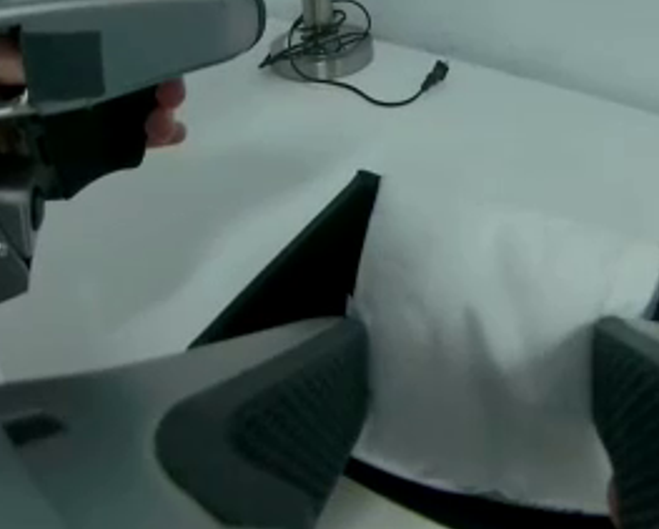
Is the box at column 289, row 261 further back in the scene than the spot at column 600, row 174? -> No
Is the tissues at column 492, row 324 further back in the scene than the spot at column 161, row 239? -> No
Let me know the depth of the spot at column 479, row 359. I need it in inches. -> About 3.9 in
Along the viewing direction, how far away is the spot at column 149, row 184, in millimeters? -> About 401 mm
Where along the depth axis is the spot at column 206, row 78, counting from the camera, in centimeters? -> About 52.5 cm
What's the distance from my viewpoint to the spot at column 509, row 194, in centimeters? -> About 30.6 cm
